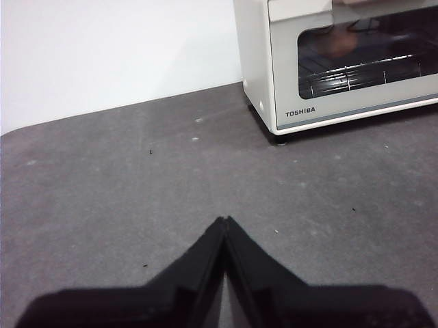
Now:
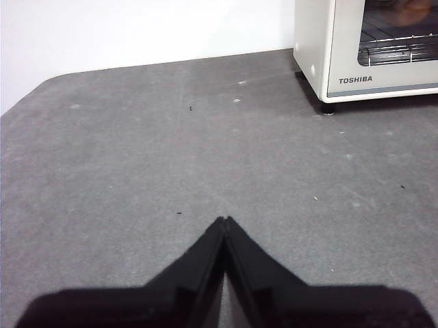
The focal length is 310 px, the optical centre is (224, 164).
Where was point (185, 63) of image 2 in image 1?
[142, 106]
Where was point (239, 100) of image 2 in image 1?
[197, 139]
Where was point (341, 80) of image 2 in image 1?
[288, 113]
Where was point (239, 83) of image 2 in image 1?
[196, 121]
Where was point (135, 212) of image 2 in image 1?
[100, 270]
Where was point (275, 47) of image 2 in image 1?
[228, 81]
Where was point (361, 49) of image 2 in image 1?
[300, 83]
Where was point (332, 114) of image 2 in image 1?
[284, 144]
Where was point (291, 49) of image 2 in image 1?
[242, 83]
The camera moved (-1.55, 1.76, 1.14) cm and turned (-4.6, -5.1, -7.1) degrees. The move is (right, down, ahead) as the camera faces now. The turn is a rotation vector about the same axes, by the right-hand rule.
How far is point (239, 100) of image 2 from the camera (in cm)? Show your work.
In image 1: (197, 139)
Lens distortion: small
Corrected for the turn = (197, 139) rotated by (4.6, 5.1, 7.1) degrees = (229, 112)
Disparity in y = 112 - 100 = 12 px
Pixels from centre = 112 - 164 = -52 px
Depth = (focal length * move down - pixels from centre * move ahead) / disparity = (310 * 1.76 - (-52) * 1.14) / 12 = (545.6 - (-59.28)) / 12 = 604.88 / 12 = 50.4 cm
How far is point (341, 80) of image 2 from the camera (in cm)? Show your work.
In image 1: (288, 113)
Lens distortion: small
Corrected for the turn = (288, 113) rotated by (4.6, 5.1, 7.1) degrees = (326, 96)
Disparity in y = 96 - 80 = 16 px
Pixels from centre = 96 - 164 = -68 px
Depth = (focal length * move down - pixels from centre * move ahead) / disparity = (310 * 1.76 - (-68) * 1.14) / 16 = (545.6 - (-77.52)) / 16 = 623.12 / 16 = 38.9 cm
